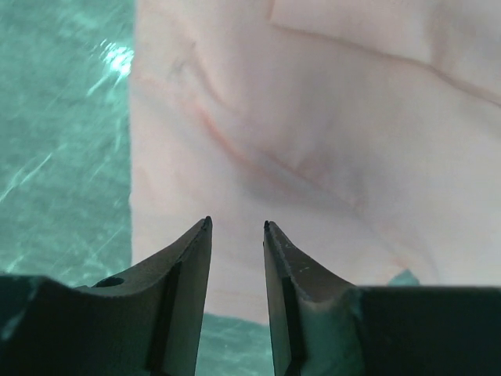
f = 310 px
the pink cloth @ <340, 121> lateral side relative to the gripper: Right
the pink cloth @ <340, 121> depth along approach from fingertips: 57 millimetres
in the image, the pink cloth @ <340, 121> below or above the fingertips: Above
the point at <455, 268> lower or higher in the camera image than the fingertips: Lower
